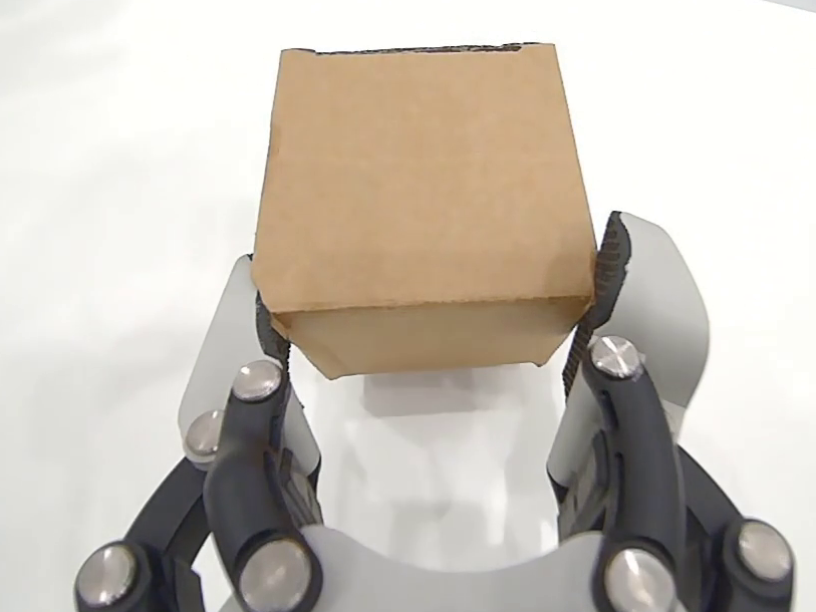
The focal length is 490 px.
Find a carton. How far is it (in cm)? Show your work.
Position in the image: (423, 184)
Endpoints: (258, 214), (588, 207)
Apparent span = √((588 − 258)² + (214 − 207)²) = 330 px
Real span ≈ 8.3 cm
Depth = focal length × real span / apparent span = 490 × 8.3 / 330 = 12.3 cm
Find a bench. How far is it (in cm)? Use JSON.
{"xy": [47, 143], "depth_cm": 29.5}
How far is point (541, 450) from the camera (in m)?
0.191
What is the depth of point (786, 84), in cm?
29.3
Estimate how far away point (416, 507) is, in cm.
18.2
